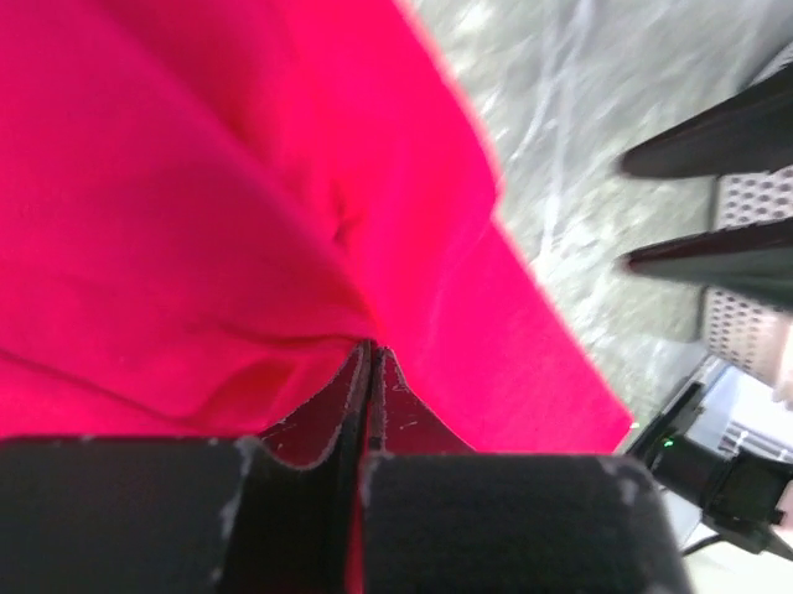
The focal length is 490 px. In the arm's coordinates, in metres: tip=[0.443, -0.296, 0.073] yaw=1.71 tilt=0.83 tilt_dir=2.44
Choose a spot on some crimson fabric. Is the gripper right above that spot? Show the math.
Crimson fabric: at (249, 188)
Going straight down, the gripper lands at: (323, 325)
Error right in the image ≈ -0.021 m
Error up in the image ≈ 0.049 m
Image right, in the arm's axes = (cos(yaw), sin(yaw)) = (cos(1.71), sin(1.71)) = (-0.139, 0.990)
Image up, in the arm's axes = (-sin(yaw), cos(yaw)) = (-0.990, -0.139)
Move = error right · image right + error up · image up = -0.021 · (-0.139, 0.990) + 0.049 · (-0.990, -0.139) = (-0.046, -0.028) m
Goal = tip + move = (0.443, -0.296) + (-0.046, -0.028) = (0.397, -0.324) m
Length of the move = √((-0.046)² + (-0.028)²) = 0.054 m
Lined up (within 0.02 m)? 0.054 ≥ 0.02, so no
